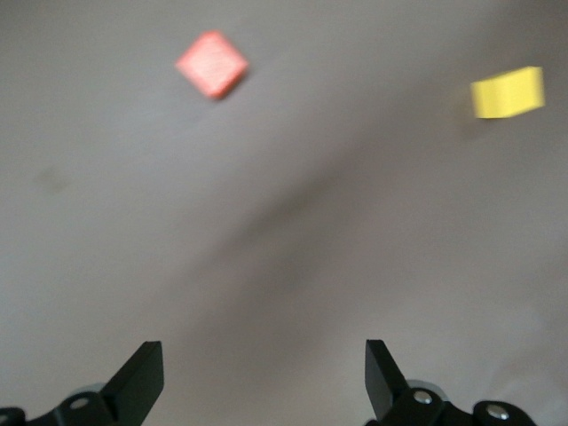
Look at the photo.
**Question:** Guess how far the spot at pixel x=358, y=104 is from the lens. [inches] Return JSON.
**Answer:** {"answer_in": 17.2}

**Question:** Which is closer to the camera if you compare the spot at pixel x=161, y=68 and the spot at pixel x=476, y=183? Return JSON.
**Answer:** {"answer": "spot at pixel x=161, y=68"}

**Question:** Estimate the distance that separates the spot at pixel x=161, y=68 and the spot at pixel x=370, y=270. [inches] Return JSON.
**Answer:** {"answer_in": 14.7}

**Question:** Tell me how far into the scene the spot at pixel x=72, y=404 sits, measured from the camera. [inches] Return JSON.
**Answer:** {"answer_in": 4.0}

